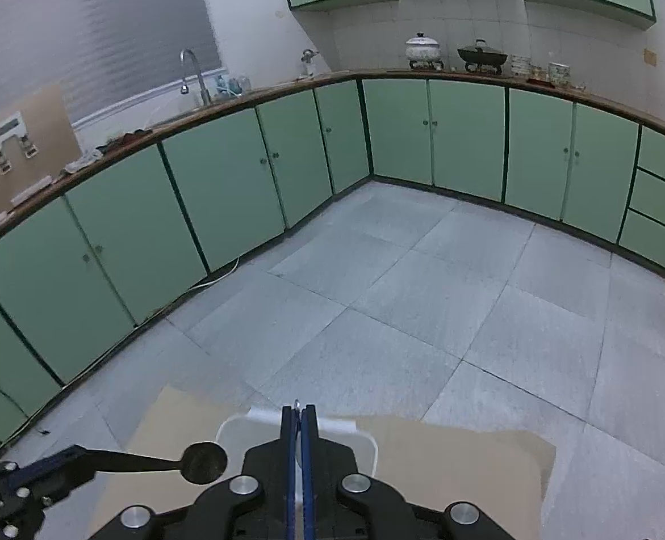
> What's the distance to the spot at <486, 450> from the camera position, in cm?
The camera is 36.2 cm from the spot at <486, 450>.
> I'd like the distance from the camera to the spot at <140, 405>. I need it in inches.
It's roughly 42.2 in from the lens.
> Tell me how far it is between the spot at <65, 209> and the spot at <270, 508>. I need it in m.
It comes to 1.361 m.
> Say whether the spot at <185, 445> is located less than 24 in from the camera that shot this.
yes
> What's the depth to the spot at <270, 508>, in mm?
I'd estimate 67 mm.
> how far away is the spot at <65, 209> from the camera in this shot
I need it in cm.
The spot at <65, 209> sits about 99.2 cm away.
